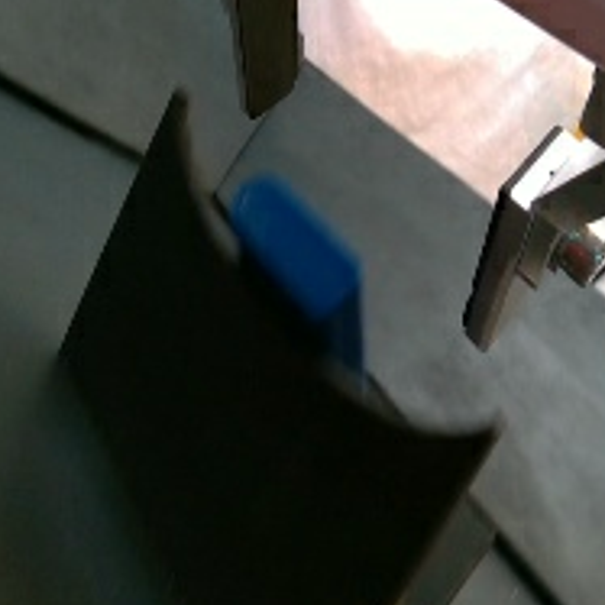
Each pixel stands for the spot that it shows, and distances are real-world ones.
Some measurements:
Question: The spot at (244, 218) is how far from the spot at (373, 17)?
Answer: around 23.4 in

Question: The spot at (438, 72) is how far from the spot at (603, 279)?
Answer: around 10.1 in

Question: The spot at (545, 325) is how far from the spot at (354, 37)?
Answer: around 16.3 in

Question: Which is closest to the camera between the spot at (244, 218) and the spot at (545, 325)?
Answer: the spot at (244, 218)

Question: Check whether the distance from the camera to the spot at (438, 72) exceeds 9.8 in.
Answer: yes

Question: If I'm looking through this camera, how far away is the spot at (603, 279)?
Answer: around 19.1 in

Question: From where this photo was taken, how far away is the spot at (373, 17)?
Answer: around 25.6 in

